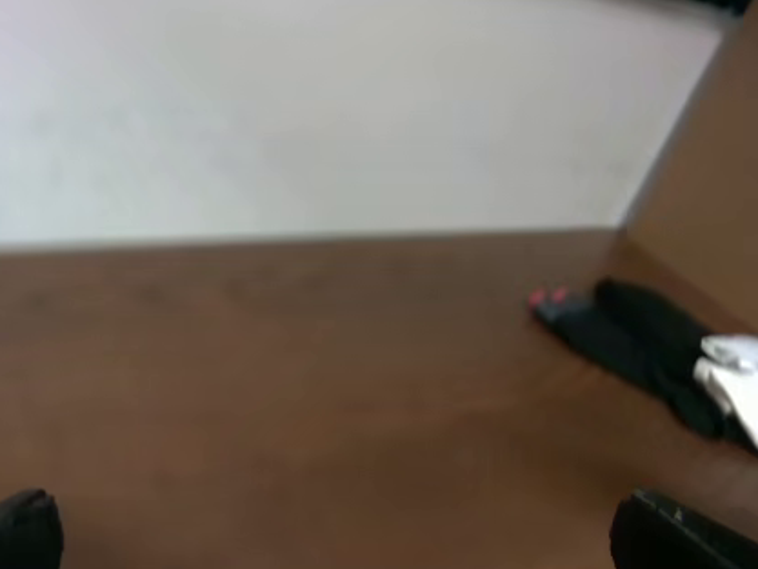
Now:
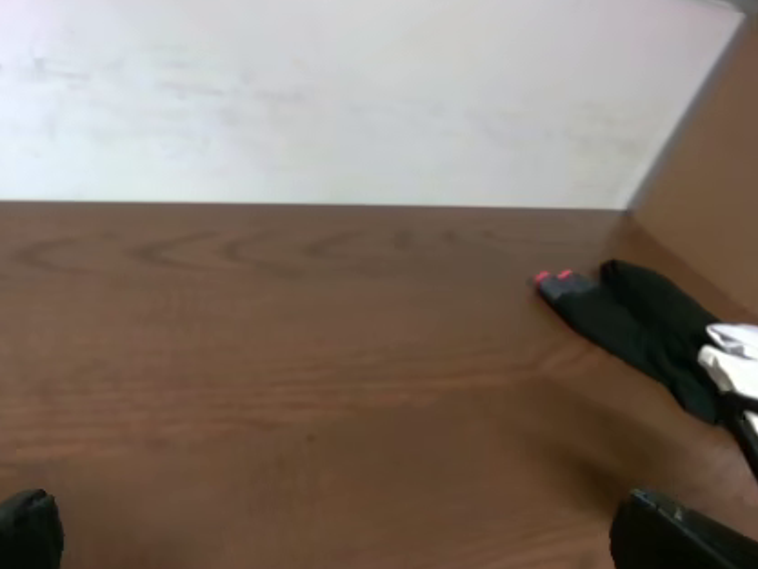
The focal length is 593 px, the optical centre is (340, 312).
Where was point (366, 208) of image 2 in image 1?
[362, 237]
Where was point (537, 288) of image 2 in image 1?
[532, 309]
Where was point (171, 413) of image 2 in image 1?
[177, 449]
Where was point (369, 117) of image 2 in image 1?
[361, 150]
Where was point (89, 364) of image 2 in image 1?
[97, 404]
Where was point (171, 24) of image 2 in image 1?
[166, 74]
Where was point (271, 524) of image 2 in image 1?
[277, 554]
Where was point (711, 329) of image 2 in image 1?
[706, 342]
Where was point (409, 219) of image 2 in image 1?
[405, 246]
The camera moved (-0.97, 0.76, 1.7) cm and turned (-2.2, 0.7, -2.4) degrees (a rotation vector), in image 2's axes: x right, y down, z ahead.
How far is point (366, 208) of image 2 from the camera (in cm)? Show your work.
In image 1: (362, 237)
Lens distortion: small
Without the rotation = (362, 237) rotated by (2.2, -0.7, 2.4) degrees = (358, 215)
Disparity in x = 358 - 366 = -8 px, too small to triangulate
Depth by eye ≈ 84.0 cm
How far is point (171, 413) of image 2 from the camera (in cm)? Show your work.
In image 1: (177, 449)
Lens distortion: small
Without the rotation = (177, 449) rotated by (2.2, -0.7, 2.4) degrees = (165, 419)
Disparity in x = 165 - 171 = -6 px, too small to triangulate
Depth by eye ≈ 47.7 cm
